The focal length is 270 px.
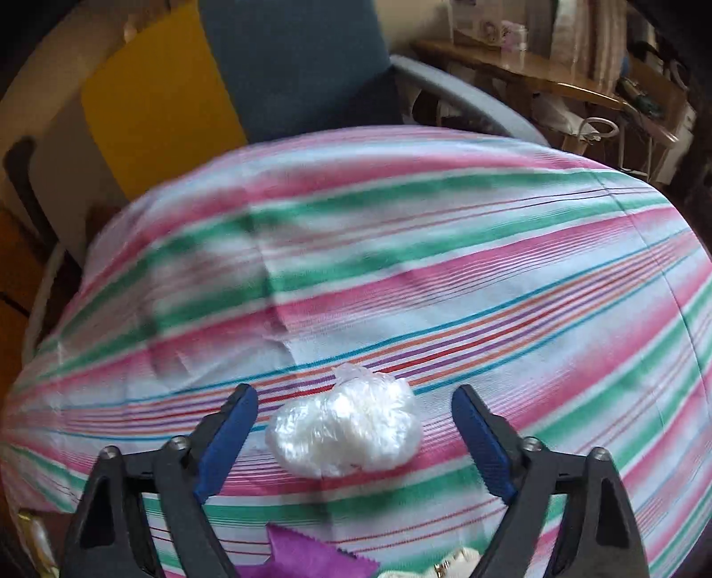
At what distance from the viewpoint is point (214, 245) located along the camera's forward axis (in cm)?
15.9

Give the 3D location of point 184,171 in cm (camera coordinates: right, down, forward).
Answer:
(-41.5, -34.2, 51.2)

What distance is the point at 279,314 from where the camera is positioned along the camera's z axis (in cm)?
16.1

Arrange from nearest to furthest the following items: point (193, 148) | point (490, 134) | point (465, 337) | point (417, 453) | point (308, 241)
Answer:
point (417, 453) → point (465, 337) → point (308, 241) → point (490, 134) → point (193, 148)

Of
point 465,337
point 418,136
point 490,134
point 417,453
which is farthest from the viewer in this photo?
point 490,134

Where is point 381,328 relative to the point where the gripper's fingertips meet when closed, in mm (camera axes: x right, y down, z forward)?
(15, -26, 25)

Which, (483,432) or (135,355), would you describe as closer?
(483,432)

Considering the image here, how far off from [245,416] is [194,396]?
83 millimetres

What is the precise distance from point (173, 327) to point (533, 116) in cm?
86.0

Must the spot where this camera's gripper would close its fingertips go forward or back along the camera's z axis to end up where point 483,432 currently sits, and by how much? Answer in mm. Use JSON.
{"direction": "back", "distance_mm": 50}

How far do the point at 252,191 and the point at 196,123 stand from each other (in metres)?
0.524

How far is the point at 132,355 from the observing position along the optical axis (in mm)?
170

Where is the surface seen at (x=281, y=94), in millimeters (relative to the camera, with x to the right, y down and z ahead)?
(-157, -472, 444)

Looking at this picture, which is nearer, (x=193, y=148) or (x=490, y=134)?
(x=490, y=134)

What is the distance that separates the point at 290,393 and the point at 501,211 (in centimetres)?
19.2

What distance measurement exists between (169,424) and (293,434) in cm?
11.6

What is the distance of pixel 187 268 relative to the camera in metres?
0.158

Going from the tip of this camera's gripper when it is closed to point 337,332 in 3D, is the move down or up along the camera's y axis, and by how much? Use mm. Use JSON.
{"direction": "up", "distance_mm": 24}

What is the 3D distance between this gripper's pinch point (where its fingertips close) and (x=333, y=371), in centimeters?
2.3

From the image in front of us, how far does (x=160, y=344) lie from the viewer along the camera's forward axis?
6.43 inches

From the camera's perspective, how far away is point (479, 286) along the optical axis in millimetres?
155

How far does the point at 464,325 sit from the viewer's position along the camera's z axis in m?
0.147

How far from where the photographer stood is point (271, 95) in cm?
43.9

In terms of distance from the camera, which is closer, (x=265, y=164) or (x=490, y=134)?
(x=265, y=164)

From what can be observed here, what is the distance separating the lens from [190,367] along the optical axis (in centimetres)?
15.9

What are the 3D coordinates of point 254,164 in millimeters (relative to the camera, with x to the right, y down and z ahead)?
(-73, -108, 171)

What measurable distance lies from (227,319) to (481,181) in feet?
0.694
